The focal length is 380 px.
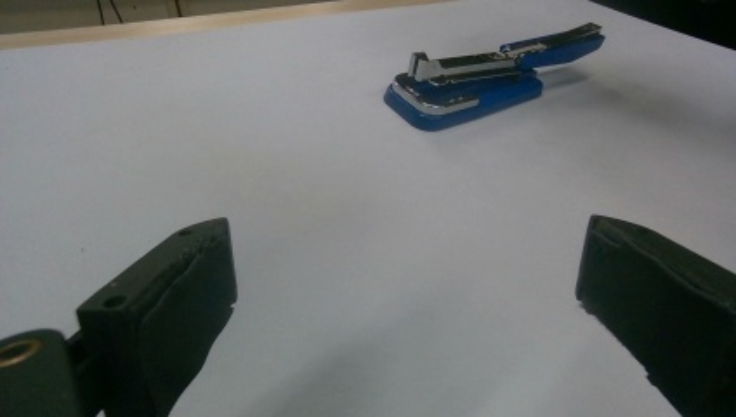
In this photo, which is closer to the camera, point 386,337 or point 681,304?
point 681,304

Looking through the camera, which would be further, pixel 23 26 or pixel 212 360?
pixel 23 26

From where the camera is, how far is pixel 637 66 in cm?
38.7

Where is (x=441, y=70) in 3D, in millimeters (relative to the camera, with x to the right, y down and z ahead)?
(50, -95, 258)

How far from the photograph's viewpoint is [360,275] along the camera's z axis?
0.171 meters

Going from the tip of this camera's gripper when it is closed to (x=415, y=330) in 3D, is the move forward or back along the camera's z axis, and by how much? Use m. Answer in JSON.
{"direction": "forward", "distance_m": 0.041}

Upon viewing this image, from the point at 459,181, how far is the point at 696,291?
6.51 inches

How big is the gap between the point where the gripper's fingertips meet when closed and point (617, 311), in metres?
0.057

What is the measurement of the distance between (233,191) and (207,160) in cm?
3.2

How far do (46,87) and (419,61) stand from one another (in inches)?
9.83

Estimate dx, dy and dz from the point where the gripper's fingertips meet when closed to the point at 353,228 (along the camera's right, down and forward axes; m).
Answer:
(-0.017, 0.002, 0.077)

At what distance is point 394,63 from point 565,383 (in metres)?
0.276

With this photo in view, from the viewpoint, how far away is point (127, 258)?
0.538 ft

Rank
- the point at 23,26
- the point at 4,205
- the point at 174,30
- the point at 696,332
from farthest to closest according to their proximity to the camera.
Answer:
the point at 23,26, the point at 174,30, the point at 4,205, the point at 696,332

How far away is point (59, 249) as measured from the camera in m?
0.164

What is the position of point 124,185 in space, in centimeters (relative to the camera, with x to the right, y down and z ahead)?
(-12.7, -1.2, 19.5)

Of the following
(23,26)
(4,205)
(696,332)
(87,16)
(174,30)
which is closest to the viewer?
(696,332)

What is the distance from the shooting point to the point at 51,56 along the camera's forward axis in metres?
0.279

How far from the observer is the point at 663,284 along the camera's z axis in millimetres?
68

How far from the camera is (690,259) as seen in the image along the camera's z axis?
70 millimetres

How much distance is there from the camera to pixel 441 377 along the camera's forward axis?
14.2 cm

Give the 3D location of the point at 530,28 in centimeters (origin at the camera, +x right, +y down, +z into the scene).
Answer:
(18.8, -20.9, 43.4)

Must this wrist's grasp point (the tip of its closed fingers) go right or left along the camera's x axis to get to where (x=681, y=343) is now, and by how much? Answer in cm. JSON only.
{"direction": "right", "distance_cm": 4.6}

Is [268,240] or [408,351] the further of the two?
[268,240]

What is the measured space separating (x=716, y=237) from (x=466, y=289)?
0.163 metres

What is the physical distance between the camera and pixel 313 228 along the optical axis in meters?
0.188

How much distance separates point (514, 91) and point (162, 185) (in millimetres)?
257
